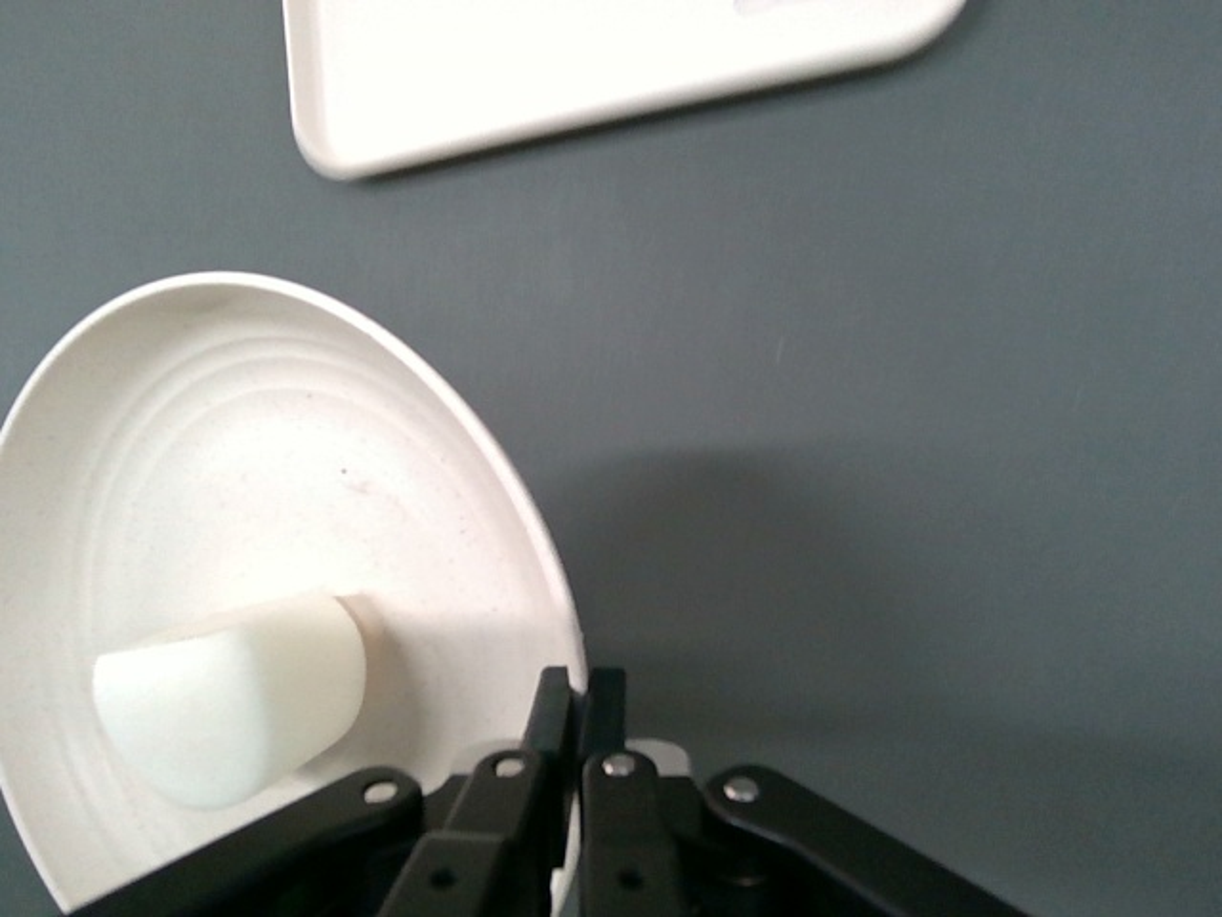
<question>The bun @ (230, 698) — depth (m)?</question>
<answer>0.157 m</answer>
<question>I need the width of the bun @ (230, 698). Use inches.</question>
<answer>1.5 in</answer>
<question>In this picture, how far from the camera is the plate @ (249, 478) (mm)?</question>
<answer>200 mm</answer>
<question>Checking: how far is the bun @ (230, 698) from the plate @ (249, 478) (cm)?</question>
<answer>6.5 cm</answer>
